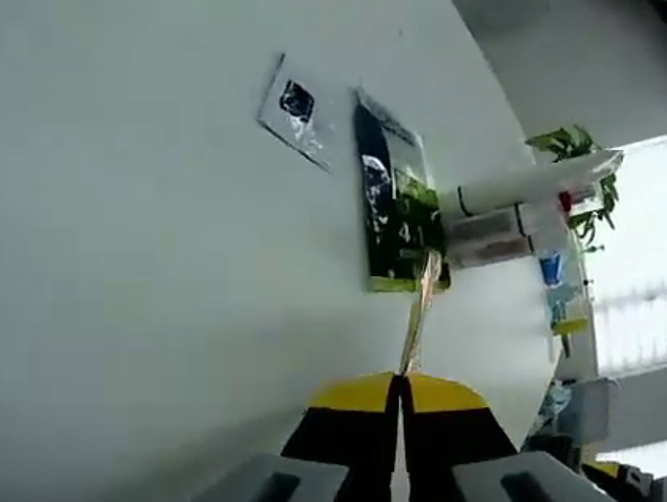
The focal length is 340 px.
When the white table at <114, 264> and the packet at <394, 198> are compared by camera distance, the farther is the packet.
As for the spot at <543, 314> and the spot at <510, 5>, the farther away is the spot at <510, 5>.
Between the white table at <114, 264> and the packet at <394, 198>, the distance is 8 inches.
